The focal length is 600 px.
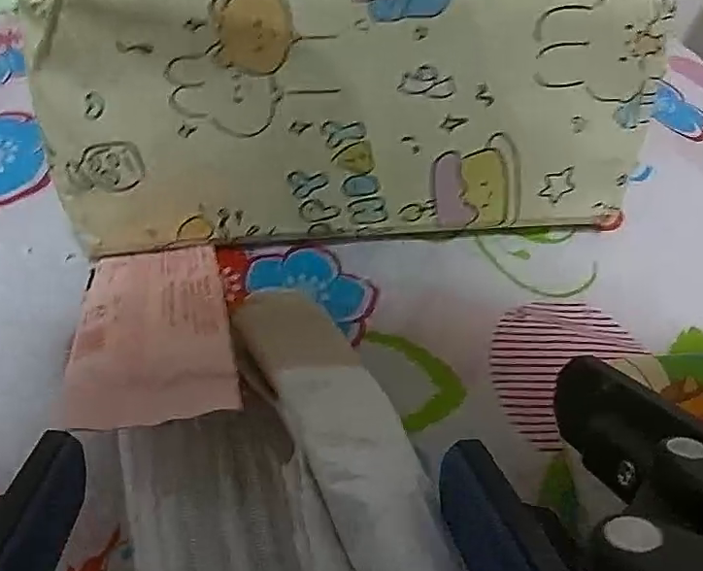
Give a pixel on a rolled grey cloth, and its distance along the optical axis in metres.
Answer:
(364,489), 0.109 metres

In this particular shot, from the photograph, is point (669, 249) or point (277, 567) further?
point (669, 249)

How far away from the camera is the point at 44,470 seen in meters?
0.085

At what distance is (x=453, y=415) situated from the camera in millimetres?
159

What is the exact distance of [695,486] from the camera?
0.071 metres

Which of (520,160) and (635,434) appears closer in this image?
(635,434)

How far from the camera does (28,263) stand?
18.7 cm

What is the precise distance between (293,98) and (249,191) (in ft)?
0.114

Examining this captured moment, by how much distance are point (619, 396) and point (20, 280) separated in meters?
0.182

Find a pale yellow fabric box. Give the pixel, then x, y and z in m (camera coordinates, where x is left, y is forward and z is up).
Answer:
(350, 91), at (-0.001, 0.157, 0.052)

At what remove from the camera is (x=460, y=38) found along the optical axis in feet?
0.496

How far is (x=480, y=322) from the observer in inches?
7.20

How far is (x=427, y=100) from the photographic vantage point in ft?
0.538

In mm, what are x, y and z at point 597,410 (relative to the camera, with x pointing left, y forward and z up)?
(-49, 109, -24)

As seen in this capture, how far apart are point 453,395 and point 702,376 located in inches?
2.75

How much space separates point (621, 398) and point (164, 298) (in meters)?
0.117

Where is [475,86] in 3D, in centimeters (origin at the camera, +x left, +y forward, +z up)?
(-3.7, 16.3, 5.6)

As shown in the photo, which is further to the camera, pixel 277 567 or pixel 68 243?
pixel 68 243

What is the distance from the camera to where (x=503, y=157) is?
183 millimetres
